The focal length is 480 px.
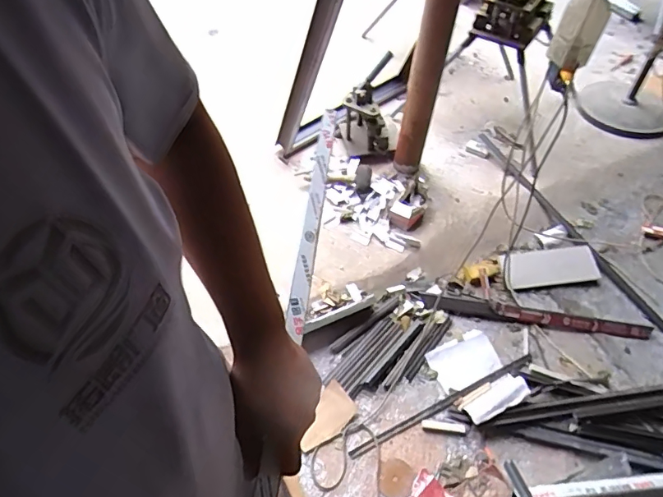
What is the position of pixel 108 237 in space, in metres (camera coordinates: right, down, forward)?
(-0.093, -0.004, 0.200)

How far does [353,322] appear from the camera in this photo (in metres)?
1.55

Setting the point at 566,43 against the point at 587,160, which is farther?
the point at 587,160

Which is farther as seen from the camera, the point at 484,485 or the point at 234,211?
the point at 484,485

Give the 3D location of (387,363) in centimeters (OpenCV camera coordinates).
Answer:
(17.7, 36.3, 151.4)

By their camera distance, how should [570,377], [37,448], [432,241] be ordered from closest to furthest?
[37,448] → [570,377] → [432,241]

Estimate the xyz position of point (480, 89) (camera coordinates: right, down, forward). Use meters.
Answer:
(0.741, -0.794, 2.379)

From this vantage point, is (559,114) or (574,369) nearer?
(559,114)

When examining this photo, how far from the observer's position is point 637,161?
2.04 meters

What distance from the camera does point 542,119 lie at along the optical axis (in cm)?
223.8

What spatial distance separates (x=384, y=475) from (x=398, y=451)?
0.254ft

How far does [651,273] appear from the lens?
1774mm

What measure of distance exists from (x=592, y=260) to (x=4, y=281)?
1.94m

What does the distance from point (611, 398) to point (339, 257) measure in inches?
37.51

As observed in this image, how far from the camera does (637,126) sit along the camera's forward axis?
2131 millimetres

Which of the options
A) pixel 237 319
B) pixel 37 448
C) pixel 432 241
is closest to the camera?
pixel 37 448

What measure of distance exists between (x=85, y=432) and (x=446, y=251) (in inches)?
63.89

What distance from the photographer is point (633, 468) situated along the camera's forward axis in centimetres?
131.4

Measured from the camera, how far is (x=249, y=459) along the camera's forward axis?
1.546ft

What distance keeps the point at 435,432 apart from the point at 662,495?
1.975 ft

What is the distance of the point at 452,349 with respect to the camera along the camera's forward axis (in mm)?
1553

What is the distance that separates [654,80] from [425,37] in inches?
59.00

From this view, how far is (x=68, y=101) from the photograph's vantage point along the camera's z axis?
0.19 meters
